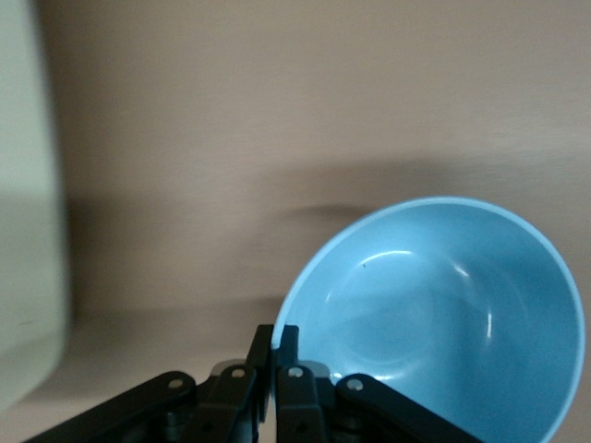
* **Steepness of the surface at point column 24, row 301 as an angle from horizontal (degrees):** 89°
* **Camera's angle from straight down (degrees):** 6°
